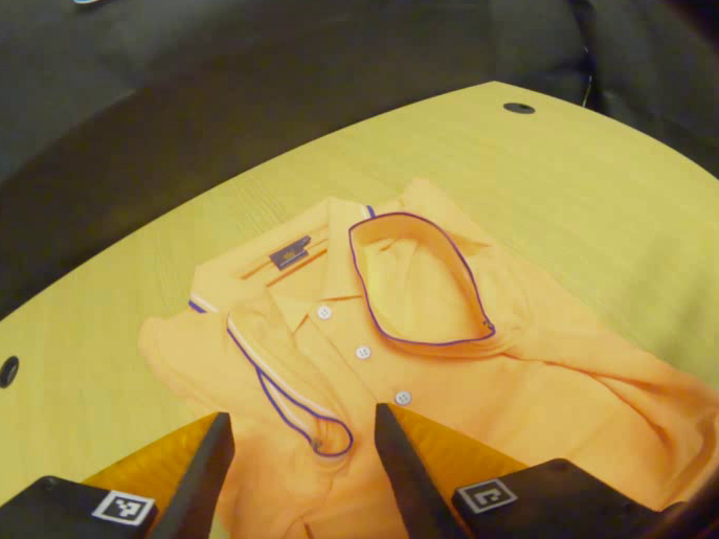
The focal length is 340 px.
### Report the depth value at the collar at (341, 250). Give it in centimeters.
About 26.0 centimeters.

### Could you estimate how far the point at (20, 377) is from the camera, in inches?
Estimated at 8.7 inches.

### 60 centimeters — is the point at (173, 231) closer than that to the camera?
yes

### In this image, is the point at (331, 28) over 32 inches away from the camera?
no

